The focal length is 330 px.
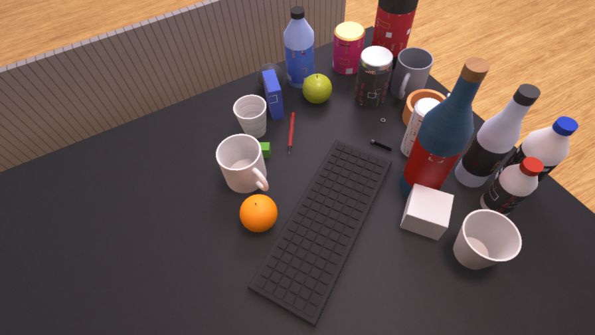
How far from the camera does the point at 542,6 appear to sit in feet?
6.907

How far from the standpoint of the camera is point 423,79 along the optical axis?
2.493 ft

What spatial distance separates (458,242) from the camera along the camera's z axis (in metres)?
0.562

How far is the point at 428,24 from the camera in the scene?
206.3cm

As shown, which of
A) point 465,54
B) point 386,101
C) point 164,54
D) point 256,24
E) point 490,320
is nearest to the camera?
point 490,320

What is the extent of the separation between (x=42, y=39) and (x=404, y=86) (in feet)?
8.074

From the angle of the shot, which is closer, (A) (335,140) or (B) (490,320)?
(B) (490,320)

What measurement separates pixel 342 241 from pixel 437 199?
18.5 cm

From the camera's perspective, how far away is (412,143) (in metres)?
0.674

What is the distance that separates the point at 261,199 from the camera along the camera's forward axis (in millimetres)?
607

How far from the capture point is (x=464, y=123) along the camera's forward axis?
48.7 centimetres

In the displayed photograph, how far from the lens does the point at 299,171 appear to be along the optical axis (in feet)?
2.330

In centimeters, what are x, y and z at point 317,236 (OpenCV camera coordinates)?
(3.7, 12.7, 60.9)

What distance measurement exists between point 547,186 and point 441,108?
13.87 inches

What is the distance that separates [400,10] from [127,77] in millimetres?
712

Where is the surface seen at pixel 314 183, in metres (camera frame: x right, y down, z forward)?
(0.034, 0.033, 0.672)

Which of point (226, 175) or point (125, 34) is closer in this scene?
point (226, 175)
